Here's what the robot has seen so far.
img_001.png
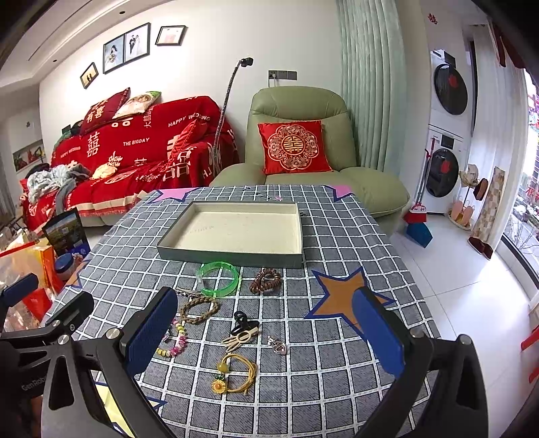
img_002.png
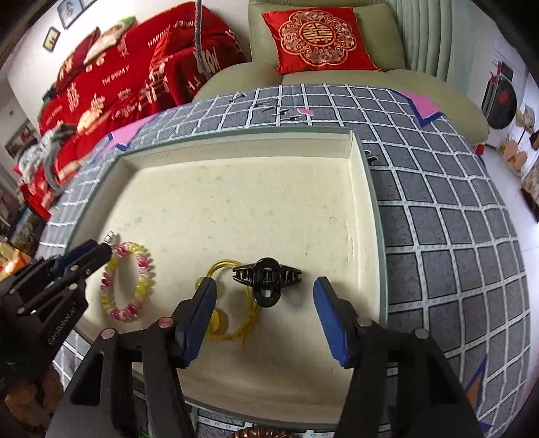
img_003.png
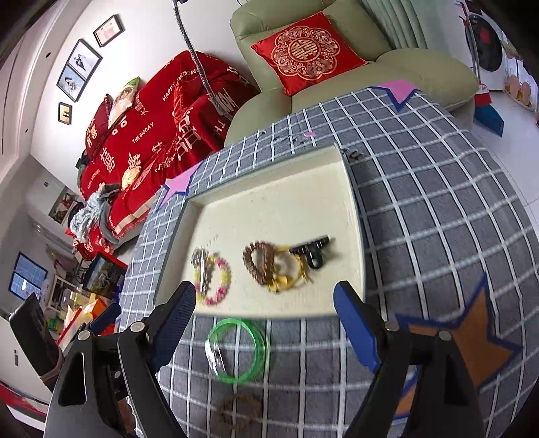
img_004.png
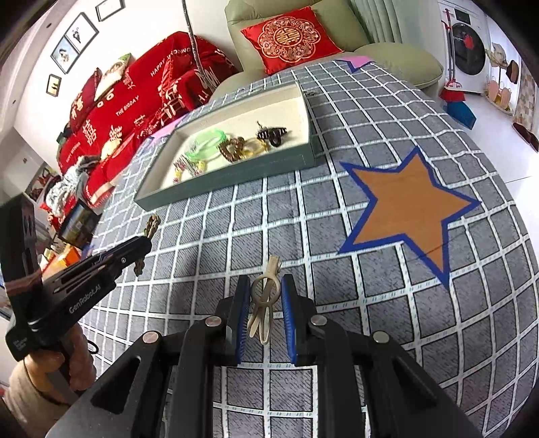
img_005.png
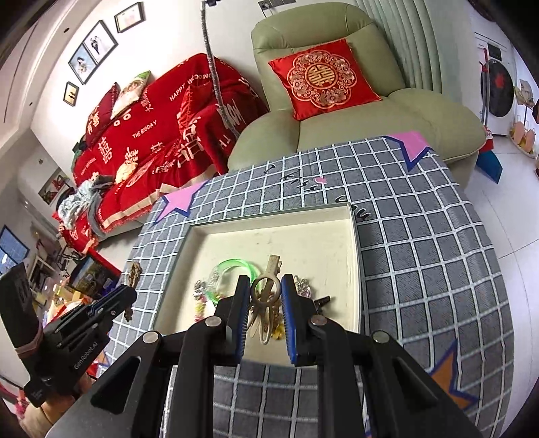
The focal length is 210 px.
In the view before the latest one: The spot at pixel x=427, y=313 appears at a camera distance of 0.11 m.
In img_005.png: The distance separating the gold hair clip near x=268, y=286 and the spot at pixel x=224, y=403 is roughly 0.20 m.
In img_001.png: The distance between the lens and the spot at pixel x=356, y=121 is 1.31 m.
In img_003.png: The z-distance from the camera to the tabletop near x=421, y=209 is 0.17 m.
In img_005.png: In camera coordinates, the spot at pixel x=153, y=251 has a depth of 0.44 m.
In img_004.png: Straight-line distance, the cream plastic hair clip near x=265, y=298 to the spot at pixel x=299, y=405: 0.09 m.
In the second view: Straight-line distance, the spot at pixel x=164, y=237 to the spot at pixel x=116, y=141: 0.35 m.
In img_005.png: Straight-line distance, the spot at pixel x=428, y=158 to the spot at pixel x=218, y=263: 0.44 m.
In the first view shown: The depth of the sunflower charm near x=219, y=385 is 0.19 m.
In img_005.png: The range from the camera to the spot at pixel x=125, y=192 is 1.21 m.
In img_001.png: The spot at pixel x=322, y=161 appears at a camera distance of 1.17 m.
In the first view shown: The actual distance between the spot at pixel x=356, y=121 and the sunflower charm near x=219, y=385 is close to 1.68 m.
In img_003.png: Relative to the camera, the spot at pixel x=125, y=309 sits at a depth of 0.38 m.
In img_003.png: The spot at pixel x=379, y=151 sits 0.24 m from the camera.
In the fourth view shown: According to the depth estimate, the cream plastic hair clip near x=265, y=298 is 0.12 m from the camera.
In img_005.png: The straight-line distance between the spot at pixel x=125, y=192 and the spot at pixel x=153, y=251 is 1.10 m.
